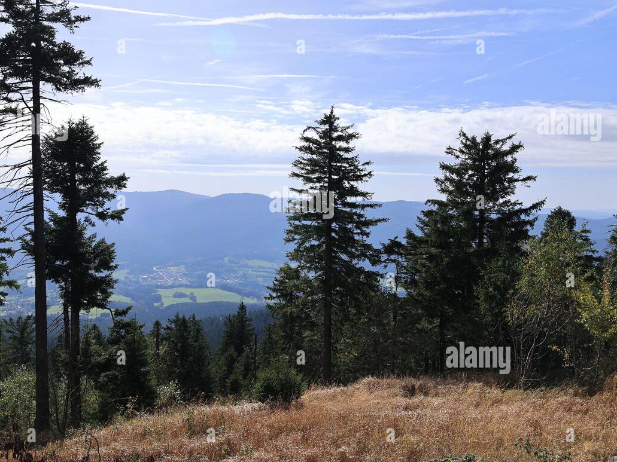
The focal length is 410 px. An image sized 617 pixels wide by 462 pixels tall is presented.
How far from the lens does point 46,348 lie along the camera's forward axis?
15.5 metres

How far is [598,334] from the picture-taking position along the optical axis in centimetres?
1495

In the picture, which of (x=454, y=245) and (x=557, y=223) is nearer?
(x=557, y=223)

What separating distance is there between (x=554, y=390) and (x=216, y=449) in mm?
11460

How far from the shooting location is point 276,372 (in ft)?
44.0

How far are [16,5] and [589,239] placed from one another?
35230mm

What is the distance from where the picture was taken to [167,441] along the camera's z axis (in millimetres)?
8952

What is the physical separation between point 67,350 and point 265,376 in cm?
1321

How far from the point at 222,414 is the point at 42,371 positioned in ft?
27.9

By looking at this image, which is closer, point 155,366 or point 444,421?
point 444,421

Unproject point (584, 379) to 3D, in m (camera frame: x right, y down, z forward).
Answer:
(10.91, 5.86, 16.50)

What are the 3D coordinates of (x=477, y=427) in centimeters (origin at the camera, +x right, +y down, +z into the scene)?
(376, 439, 928)

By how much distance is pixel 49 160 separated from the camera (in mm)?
19253

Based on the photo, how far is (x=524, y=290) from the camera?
56.5 feet

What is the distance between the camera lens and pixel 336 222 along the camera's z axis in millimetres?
24014

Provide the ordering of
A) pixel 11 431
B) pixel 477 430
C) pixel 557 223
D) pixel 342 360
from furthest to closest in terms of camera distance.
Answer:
pixel 342 360 > pixel 557 223 > pixel 11 431 > pixel 477 430

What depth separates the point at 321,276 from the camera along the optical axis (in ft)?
78.5

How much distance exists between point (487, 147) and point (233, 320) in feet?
198

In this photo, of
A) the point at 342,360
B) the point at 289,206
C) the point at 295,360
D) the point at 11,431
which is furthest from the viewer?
the point at 342,360

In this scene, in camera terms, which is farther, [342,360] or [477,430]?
[342,360]

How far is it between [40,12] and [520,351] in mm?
23818

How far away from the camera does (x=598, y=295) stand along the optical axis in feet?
57.6

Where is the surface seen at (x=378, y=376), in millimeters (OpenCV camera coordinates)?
(4129, 8614, 24434)
